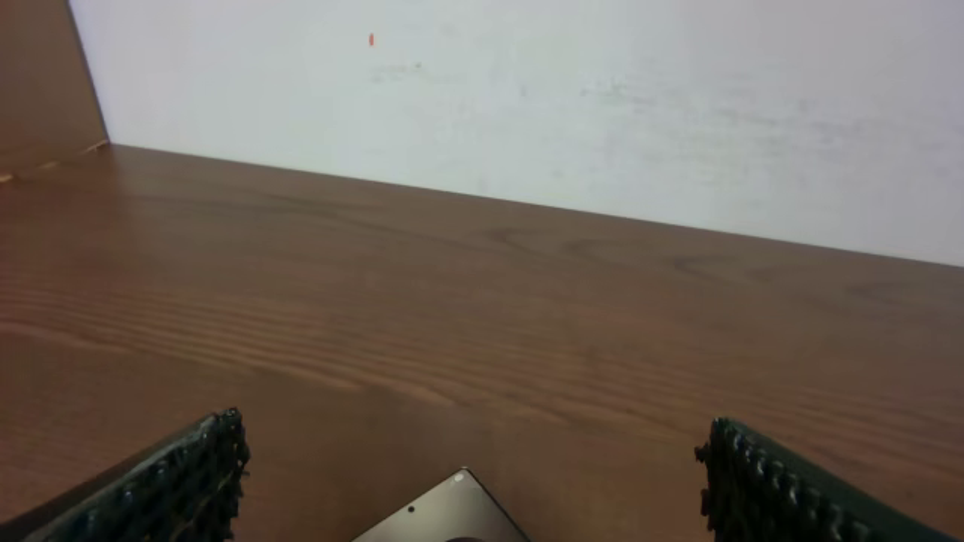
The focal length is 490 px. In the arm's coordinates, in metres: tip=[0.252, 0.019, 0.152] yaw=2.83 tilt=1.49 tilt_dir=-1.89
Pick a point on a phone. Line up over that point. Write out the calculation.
Phone: at (457, 514)
Where the gripper would land: below the picture
Offset right in the picture ≈ 0.005 m
Offset up in the picture ≈ 0.085 m
Picture right, in the arm's axes = (cos(yaw), sin(yaw)) = (cos(2.83), sin(2.83)) = (-0.952, 0.307)
Picture up, in the arm's axes = (-sin(yaw), cos(yaw)) = (-0.307, -0.952)
Move = offset right × picture right + offset up × picture up = 0.005 × (-0.952, 0.307) + 0.085 × (-0.307, -0.952) = (-0.031, -0.079) m
Target = tip + move = (0.252, 0.019) + (-0.031, -0.079) = (0.221, -0.060) m
Distance to move = √((-0.031)² + (-0.079)²) = 0.085 m
Lined up before the move (within 0.02 m)? 0.085 ≥ 0.02, so no
